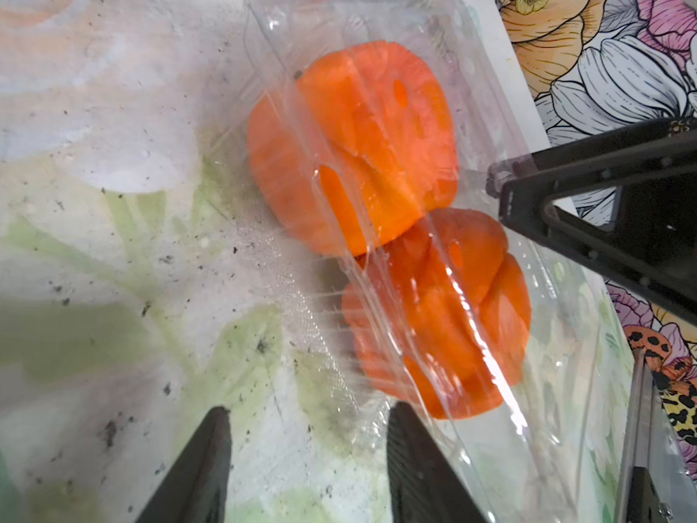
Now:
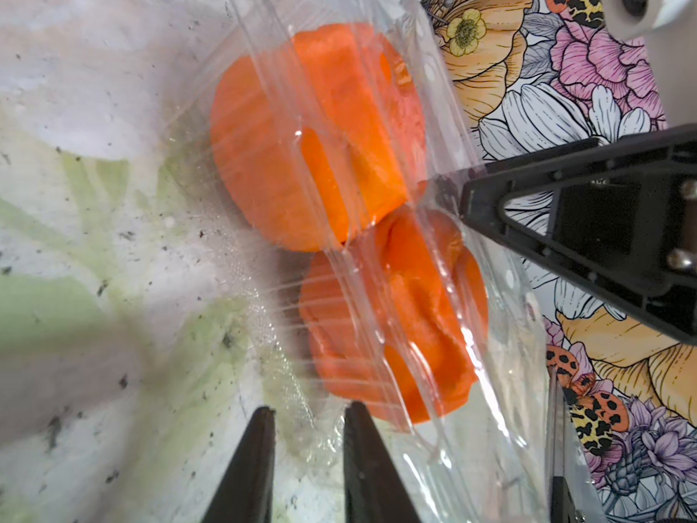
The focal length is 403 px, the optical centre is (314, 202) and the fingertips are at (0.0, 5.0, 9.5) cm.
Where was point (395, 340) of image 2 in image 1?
[412, 352]
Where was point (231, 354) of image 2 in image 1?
[265, 359]
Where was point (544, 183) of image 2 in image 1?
[590, 183]
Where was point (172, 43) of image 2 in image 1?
[202, 70]
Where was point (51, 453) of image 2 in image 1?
[109, 451]
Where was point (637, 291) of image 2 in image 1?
[695, 299]
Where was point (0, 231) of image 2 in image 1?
[59, 269]
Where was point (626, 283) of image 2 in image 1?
[683, 290]
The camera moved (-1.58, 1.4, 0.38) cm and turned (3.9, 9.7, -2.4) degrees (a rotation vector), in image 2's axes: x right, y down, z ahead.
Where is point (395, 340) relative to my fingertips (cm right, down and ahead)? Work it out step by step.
In image 1: (412, 352)
Lens distortion: small
With the camera's turn undone = (412, 352) rotated by (-3.9, -9.7, 2.4) degrees = (337, 382)
Parallax in x = 337 - 395 = -58 px
Pixels from centre = 337 - 314 = 23 px
Depth = (focal length × move right - pixels from centre × move ahead) / parallax = (403 × (-1.58) - 23 × 0.38) / (-58) = (-636.74 - 8.74) / (-58) = -645.48 / (-58) = 11.1 cm
Right of the camera ≈ 2.2 cm
Down from the camera ≈ 3.6 cm
From the fingertips = (right, down, depth) - fingertips = (2.2, 3.6, 11.1) - (0.0, 5.0, 9.5) = (2.2, -1.4, 1.6) cm
Would closing now pinch that exact spot? no
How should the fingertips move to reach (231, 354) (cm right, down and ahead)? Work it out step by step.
In image 1: (265, 359)
Lens distortion: small
With the camera's turn undone = (265, 359) rotated by (-3.9, -9.7, 2.4) degrees = (183, 394)
Parallax in x = 183 - 231 = -48 px
Pixels from centre = 183 - 314 = -131 px
Depth = (focal length × move right - pixels from centre × move ahead) / parallax = (403 × (-1.58) - (-131) × 0.38) / (-48) = (-636.74 - (-49.78)) / (-48) = -586.96 / (-48) = 12.2 cm
Right of the camera ≈ -2.5 cm
Down from the camera ≈ 4.3 cm
From the fingertips = (right, down, depth) - fingertips = (-2.5, 4.3, 12.2) - (0.0, 5.0, 9.5) = (-2.5, -0.7, 2.7) cm
Would closing now pinch that exact spot? no
